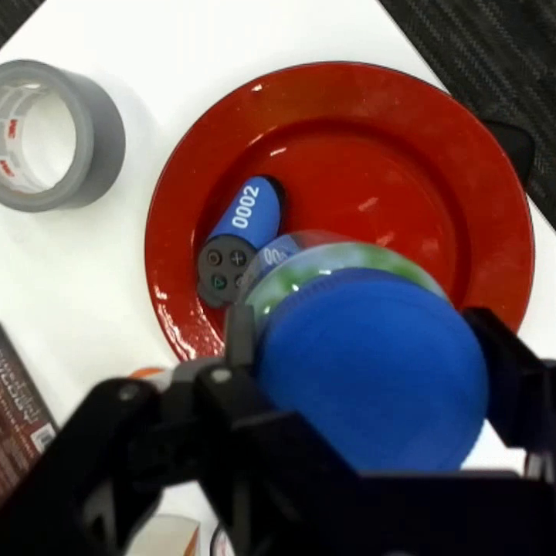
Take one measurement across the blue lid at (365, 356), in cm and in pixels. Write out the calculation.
Physical size: about 5.9 cm
Opposite edges: (290, 296), (473, 443)
Size in the image = sqrt((473 - 290)^2 + (443 - 296)^2) = 235 px
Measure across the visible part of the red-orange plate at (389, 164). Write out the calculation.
Physical size: about 24.5 cm
Opposite edges: (148, 220), (521, 186)
Size in the image = sqrt((521 - 148)^2 + (220 - 186)^2) = 375 px
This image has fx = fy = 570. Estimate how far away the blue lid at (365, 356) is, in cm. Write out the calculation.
Distance from the camera = focal length * physical size / size in the image = 570 * 5.9 / 235 = 14.3 cm
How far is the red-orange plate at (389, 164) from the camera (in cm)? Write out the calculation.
Distance from the camera = focal length * physical size / size in the image = 570 * 24.5 / 375 = 37.2 cm
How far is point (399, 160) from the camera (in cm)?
37.4
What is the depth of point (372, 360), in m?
0.142
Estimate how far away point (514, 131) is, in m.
1.057
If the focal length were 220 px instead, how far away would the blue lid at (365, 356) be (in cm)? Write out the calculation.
Distance from the camera = focal length * physical size / size in the image = 220 * 5.9 / 235 = 5.5 cm
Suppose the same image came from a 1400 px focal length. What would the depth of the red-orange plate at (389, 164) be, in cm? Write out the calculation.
Distance from the camera = focal length * physical size / size in the image = 1400 * 24.5 / 375 = 91.5 cm
